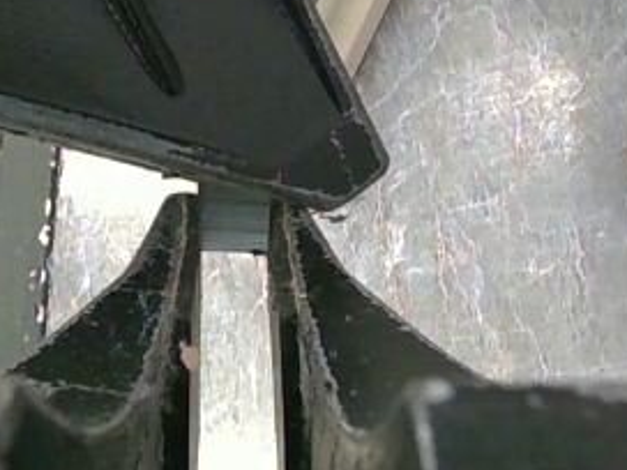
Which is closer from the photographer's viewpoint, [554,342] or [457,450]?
[457,450]

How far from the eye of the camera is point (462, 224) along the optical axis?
0.252 meters

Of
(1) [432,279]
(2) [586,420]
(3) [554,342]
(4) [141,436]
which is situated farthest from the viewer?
(1) [432,279]

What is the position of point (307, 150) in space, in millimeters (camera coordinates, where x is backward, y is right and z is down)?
(-129, -1, -12)

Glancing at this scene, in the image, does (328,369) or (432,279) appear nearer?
(328,369)

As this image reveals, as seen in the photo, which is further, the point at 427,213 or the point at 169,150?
the point at 427,213

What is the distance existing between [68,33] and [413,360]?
60 millimetres

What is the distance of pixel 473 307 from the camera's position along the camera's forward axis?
0.248 m

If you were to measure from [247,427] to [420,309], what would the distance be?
7.2cm

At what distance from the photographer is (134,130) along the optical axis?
0.117 m

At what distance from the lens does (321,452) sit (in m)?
0.061

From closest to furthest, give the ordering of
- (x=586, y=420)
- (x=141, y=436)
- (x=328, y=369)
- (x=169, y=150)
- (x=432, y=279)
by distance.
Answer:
1. (x=586, y=420)
2. (x=141, y=436)
3. (x=328, y=369)
4. (x=169, y=150)
5. (x=432, y=279)

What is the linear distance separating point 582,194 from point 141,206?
0.167m

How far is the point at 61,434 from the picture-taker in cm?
4.1

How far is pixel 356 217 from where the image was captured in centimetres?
27.4

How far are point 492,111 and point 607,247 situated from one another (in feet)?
0.159

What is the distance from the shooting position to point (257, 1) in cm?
12.2

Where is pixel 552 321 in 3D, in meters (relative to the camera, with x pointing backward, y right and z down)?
(-0.234, 0.059, 0.021)

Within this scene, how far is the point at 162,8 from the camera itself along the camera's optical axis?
0.382ft

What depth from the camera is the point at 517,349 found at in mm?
239

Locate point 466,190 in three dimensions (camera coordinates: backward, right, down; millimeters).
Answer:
(-252, 42, -13)

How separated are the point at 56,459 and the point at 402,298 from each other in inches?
8.74

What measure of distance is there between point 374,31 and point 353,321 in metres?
0.192
